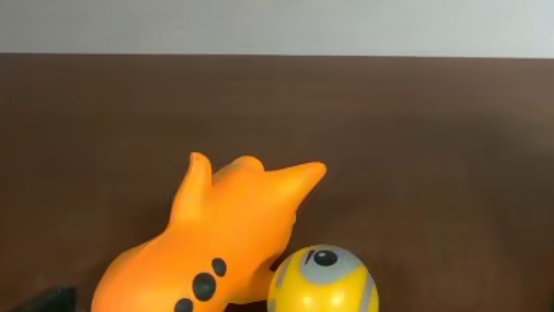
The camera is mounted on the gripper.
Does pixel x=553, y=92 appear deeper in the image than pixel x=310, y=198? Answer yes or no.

yes

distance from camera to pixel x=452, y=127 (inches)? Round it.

18 inches

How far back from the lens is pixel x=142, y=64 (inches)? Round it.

24 inches

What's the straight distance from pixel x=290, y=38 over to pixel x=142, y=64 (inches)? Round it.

7 inches

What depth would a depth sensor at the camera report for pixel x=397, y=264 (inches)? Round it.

13 inches

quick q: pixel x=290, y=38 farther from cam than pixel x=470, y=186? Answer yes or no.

yes

